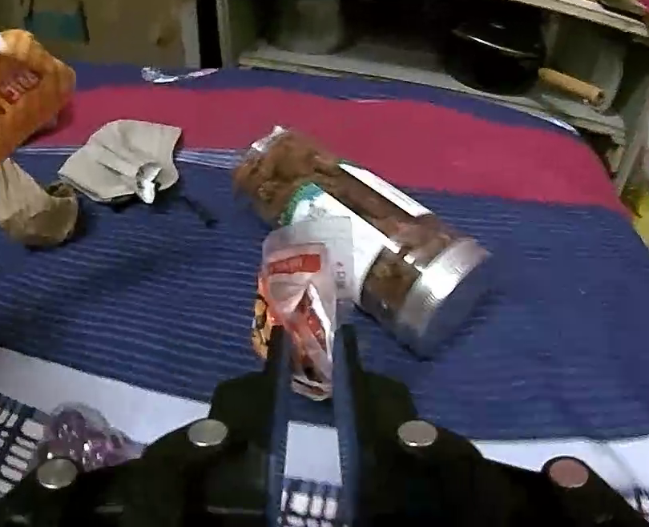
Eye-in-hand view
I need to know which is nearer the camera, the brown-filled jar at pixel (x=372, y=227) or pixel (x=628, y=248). the brown-filled jar at pixel (x=372, y=227)
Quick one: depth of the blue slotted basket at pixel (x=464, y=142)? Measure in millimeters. no blue slotted basket in view
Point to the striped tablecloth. (x=548, y=324)
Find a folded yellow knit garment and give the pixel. not in the image
